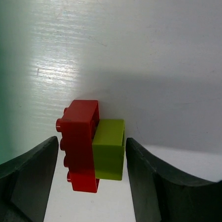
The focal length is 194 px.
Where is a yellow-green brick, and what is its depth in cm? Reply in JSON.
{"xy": [109, 155], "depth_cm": 12.4}
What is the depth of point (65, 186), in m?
0.196
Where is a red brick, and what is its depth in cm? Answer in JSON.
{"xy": [80, 150], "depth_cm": 12.4}
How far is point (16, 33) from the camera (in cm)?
12.6
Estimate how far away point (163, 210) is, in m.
0.063
